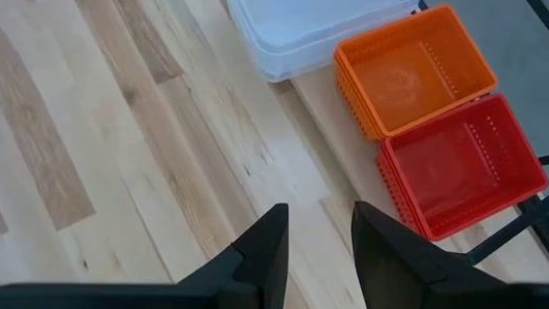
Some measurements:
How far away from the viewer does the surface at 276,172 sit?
Around 440 millimeters.

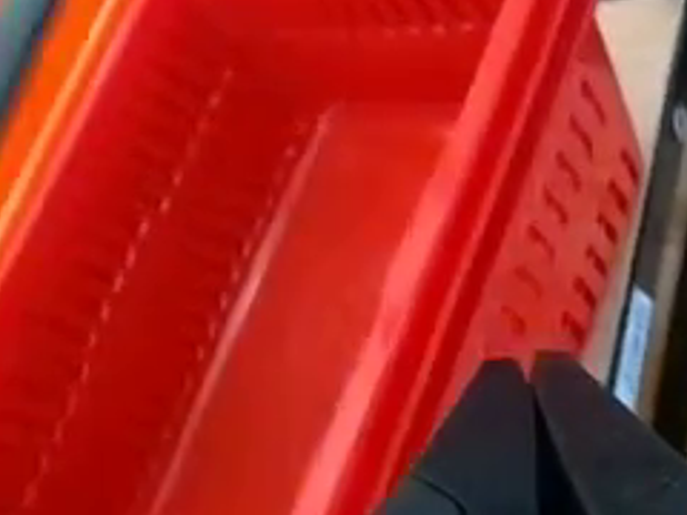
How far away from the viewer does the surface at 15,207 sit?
Around 220 millimeters.

